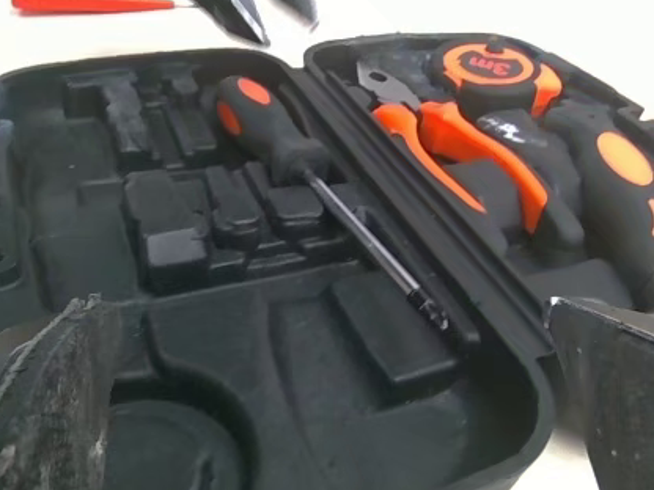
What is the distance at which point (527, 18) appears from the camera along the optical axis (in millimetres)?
490

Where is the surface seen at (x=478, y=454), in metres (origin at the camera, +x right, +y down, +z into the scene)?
(0.039, 0.055, 0.162)

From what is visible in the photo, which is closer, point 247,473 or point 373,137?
point 247,473

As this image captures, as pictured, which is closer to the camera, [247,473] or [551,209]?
[247,473]

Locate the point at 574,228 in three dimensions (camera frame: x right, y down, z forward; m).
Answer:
(0.091, -0.006, 0.234)

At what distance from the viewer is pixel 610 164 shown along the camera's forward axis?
0.252 metres

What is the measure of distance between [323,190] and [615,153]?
12.3 centimetres

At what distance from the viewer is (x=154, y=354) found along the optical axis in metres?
0.172

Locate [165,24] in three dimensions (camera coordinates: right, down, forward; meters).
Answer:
(-0.111, -0.152, 0.422)

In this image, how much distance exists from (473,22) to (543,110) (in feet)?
0.612

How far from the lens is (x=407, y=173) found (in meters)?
0.244

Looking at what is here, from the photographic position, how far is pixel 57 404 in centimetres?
7.1

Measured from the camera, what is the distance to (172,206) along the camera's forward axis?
222mm

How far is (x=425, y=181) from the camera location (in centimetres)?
23.7

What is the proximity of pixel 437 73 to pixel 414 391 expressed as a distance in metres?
0.194

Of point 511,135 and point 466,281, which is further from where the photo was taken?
point 511,135

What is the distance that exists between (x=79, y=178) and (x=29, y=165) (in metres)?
0.022

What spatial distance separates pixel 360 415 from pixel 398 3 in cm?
40.6

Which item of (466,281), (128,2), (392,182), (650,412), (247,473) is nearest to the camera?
(650,412)

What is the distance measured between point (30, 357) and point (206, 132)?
0.707 ft

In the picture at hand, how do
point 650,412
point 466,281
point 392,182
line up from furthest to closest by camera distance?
point 392,182, point 466,281, point 650,412

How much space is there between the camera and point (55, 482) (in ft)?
0.225

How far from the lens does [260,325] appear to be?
18.4 centimetres
